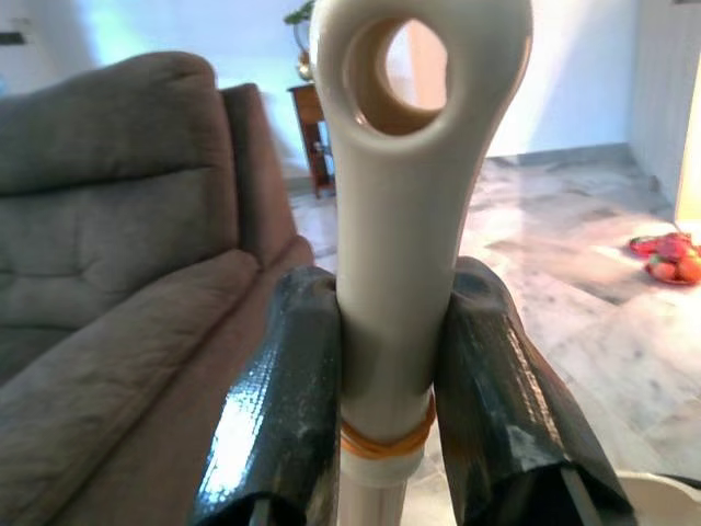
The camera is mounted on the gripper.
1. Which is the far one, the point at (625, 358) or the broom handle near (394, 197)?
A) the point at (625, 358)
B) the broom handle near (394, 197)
A
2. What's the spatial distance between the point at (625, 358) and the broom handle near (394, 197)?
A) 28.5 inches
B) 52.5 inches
B
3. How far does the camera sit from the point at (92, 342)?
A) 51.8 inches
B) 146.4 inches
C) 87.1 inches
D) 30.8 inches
D
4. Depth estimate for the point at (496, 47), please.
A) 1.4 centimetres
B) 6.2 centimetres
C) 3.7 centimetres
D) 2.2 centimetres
B
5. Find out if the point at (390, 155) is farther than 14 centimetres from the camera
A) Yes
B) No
B
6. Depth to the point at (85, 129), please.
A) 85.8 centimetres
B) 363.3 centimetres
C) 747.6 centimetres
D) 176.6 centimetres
A
